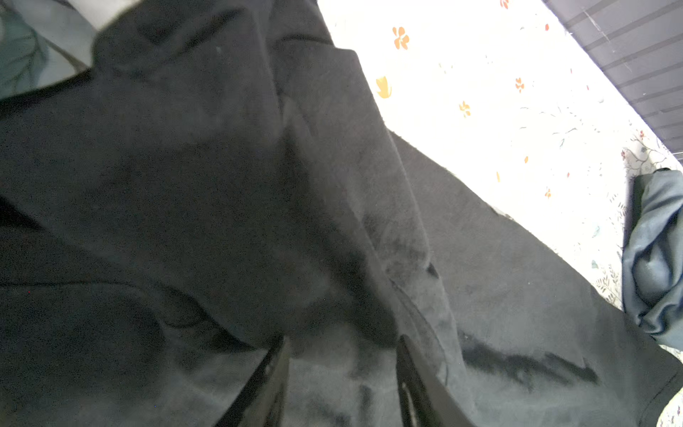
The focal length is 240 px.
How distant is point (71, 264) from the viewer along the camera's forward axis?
8.6 centimetres

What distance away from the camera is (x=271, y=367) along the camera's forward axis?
0.076 meters

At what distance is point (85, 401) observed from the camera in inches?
3.41

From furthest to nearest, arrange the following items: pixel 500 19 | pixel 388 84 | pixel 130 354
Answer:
pixel 500 19 > pixel 388 84 > pixel 130 354

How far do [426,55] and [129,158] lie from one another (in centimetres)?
19.1

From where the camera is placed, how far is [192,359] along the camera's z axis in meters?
0.099

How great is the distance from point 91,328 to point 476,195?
0.226 meters

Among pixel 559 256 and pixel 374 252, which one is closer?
pixel 374 252

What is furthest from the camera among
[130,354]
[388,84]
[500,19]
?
[500,19]

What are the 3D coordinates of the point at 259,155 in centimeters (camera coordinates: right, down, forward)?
(-3.3, -2.2, 9.4)

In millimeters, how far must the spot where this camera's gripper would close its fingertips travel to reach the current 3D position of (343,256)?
36

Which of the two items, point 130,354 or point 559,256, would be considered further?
point 559,256

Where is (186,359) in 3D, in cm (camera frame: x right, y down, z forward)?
(-6.4, 5.6, 9.8)

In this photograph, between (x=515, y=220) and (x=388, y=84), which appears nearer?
(x=388, y=84)

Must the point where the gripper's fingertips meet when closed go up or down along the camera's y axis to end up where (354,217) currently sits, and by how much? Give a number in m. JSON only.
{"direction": "up", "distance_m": 0.049}

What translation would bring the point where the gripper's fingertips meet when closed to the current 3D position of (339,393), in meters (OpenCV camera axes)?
(-0.001, 0.040, 0.036)

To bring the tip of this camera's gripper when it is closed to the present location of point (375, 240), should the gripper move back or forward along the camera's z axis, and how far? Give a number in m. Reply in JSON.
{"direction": "forward", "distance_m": 0.026}

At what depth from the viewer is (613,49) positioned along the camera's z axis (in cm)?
33.9

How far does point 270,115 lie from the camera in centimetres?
9.5

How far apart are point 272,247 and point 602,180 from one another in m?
0.427

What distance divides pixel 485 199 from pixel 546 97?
15.2 cm

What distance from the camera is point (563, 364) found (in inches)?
8.64

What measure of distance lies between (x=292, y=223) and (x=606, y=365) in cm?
39.1

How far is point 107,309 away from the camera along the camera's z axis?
0.090 meters

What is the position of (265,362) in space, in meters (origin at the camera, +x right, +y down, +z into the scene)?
(-0.025, 0.045, 0.078)

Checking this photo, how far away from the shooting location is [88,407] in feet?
0.286

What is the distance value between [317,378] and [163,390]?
6.7 cm
